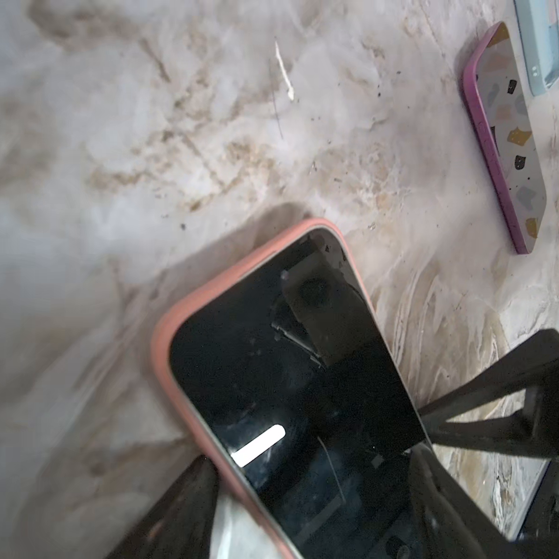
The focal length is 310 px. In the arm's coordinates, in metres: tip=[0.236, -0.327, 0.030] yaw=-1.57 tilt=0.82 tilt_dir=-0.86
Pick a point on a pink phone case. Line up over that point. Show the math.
Pink phone case: pixel (160, 348)
Spot straight below the gripper: (289, 462)
Error right in the image ≈ -0.038 m
Error up in the image ≈ 0.037 m
Image right, in the arm's axes = (cos(yaw), sin(yaw)) = (cos(-1.57), sin(-1.57)) = (0.001, -1.000)
Image up, in the arm's axes = (-sin(yaw), cos(yaw)) = (1.000, 0.001)
Move = error right × image right + error up × image up = -0.038 × (0.001, -1.000) + 0.037 × (1.000, 0.001) = (0.037, 0.038) m
Target = tip + move = (0.236, -0.327) + (0.037, 0.038) = (0.273, -0.289) m
Length of the move = √(0.037² + 0.038²) = 0.053 m
Lined up to begin with (within 0.02 m)? 0.053 ≥ 0.02, so no
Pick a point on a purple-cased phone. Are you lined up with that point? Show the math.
Purple-cased phone: pixel (501, 145)
Spot straight below the gripper: (289, 462)
Error right in the image ≈ 0.173 m
Error up in the image ≈ 0.149 m
Image right, in the arm's axes = (cos(yaw), sin(yaw)) = (cos(-1.57), sin(-1.57)) = (0.001, -1.000)
Image up, in the arm's axes = (-sin(yaw), cos(yaw)) = (1.000, 0.001)
Move = error right × image right + error up × image up = 0.173 × (0.001, -1.000) + 0.149 × (1.000, 0.001) = (0.149, -0.173) m
Target = tip + move = (0.236, -0.327) + (0.149, -0.173) = (0.385, -0.500) m
Length of the move = √(0.149² + (-0.173)²) = 0.228 m
Lined up (within 0.02 m)? 0.228 ≥ 0.02, so no
